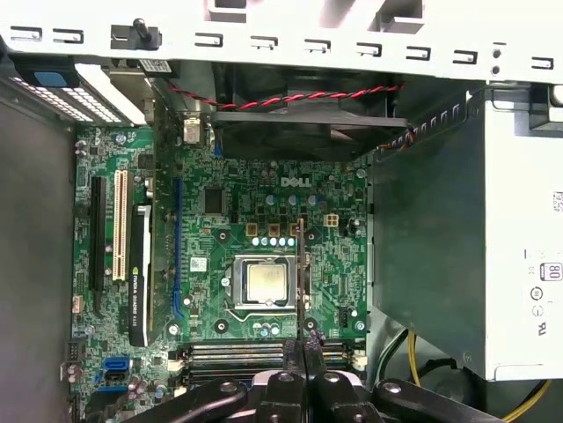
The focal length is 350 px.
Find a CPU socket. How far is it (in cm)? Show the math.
Location: (262, 279)
Edges: (260, 255), (260, 309)
Span in the image = 309 − 255 = 54 px
Real span ≈ 4.5 cm
Depth = focal length × real span ÷ span in the image = 350 × 4.5 ÷ 54 = 29.2 cm
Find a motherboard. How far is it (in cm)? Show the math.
Location: (190, 272)
Edges: (74, 260), (365, 280)
Span in the image = √((365 − 74)² + (280 − 260)²) = 292 px
Real span ≈ 24.4 cm
Depth = focal length × real span ÷ span in the image = 350 × 24.4 ÷ 292 = 29.2 cm
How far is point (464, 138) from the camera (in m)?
0.182
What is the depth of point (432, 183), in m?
0.215
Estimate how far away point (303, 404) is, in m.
0.096
